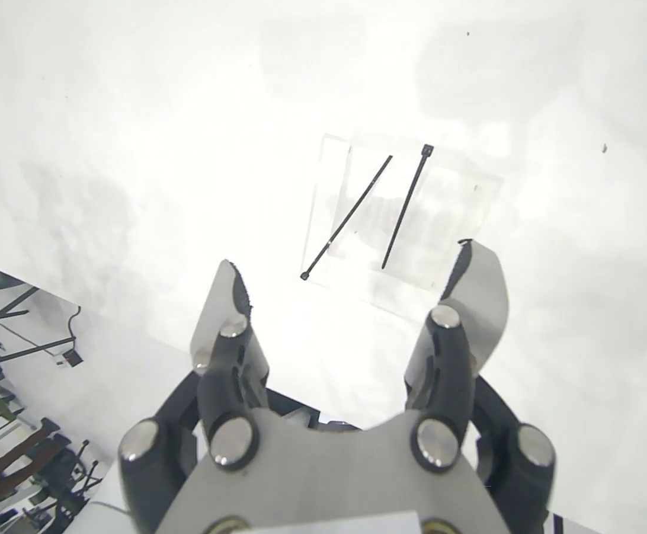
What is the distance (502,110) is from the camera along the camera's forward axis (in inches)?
5.32

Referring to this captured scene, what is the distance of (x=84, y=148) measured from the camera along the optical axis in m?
0.274

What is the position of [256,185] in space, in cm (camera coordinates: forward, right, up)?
(21.5, -5.1, 6.5)

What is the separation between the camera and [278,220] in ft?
0.723

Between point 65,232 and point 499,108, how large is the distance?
461 millimetres

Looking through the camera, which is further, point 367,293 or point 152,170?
point 152,170

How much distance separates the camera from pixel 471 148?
0.485ft

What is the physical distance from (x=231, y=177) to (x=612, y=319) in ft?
0.932

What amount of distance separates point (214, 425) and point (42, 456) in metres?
4.966

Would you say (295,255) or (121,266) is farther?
(121,266)

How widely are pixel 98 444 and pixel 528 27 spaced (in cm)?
445.4

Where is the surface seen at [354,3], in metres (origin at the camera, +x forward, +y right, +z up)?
(0.142, 0.018, 0.147)

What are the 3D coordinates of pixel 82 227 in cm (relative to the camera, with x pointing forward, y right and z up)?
(32.9, -27.8, 4.7)

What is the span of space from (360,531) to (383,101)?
0.609ft

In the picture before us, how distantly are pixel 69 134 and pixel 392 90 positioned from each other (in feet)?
1.029

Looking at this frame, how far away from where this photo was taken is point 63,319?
7.055 feet

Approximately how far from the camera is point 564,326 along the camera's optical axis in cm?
16.6

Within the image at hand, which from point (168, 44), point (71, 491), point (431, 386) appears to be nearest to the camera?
point (431, 386)

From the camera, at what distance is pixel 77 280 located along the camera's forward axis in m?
0.379

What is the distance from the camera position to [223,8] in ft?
0.558

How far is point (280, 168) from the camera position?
0.201 m

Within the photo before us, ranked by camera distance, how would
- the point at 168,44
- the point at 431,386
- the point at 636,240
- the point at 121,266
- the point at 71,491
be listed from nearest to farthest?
the point at 431,386
the point at 636,240
the point at 168,44
the point at 121,266
the point at 71,491

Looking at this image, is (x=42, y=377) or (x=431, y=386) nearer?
(x=431, y=386)
